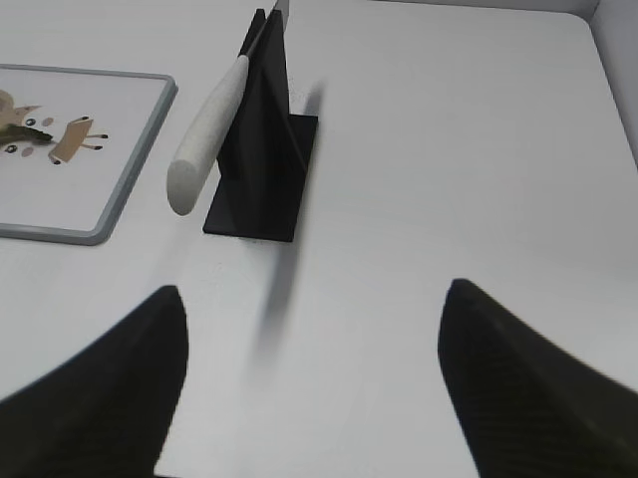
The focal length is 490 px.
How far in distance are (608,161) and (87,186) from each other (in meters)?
0.49

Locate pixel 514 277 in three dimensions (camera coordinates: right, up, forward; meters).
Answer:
(0.156, -0.046, 0.397)

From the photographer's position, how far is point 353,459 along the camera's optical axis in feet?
1.05

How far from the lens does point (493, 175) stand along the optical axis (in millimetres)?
461

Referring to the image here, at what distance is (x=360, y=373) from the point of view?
0.35m

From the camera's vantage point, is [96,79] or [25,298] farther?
[96,79]

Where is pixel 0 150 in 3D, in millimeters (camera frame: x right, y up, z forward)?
(-311, 68, 479)

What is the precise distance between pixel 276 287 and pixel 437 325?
0.13m

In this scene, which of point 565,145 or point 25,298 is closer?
point 25,298

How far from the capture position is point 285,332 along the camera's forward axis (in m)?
0.37

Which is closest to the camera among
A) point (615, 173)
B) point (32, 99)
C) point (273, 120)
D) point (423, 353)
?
point (423, 353)

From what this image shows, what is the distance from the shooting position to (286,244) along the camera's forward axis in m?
0.42

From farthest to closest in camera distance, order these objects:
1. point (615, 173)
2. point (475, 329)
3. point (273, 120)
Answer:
point (615, 173), point (273, 120), point (475, 329)

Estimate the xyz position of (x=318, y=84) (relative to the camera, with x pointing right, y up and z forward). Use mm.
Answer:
(-3, 152, 544)

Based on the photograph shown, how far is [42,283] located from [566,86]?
0.55m

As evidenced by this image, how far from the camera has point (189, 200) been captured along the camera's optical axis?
278 millimetres

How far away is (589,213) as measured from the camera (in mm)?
434

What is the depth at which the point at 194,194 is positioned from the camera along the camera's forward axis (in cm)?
27.6

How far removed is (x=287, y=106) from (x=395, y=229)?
16.9 centimetres

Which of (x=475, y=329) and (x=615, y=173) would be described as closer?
(x=475, y=329)

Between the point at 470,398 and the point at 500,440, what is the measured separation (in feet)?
0.04

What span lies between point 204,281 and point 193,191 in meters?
0.14

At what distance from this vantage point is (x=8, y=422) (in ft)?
0.22
